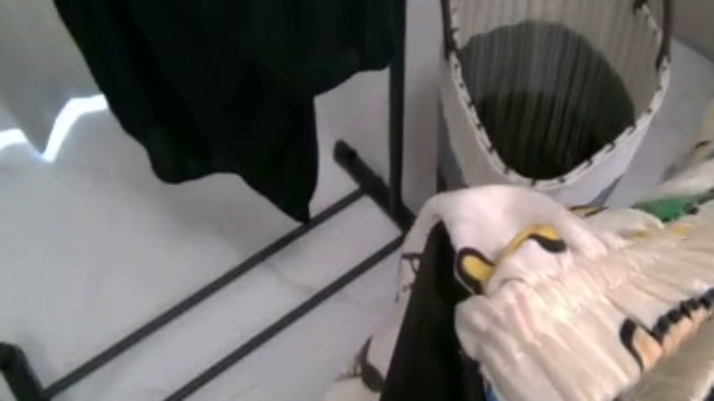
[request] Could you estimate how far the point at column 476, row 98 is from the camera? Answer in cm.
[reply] 119.1 centimeters
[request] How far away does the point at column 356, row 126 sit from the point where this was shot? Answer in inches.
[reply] 53.5 inches
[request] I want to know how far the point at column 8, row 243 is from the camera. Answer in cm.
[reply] 120.9 centimeters
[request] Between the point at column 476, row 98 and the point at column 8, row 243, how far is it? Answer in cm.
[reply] 94.2 centimeters
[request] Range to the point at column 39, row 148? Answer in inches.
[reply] 49.6 inches
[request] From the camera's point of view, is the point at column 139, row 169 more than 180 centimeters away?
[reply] No
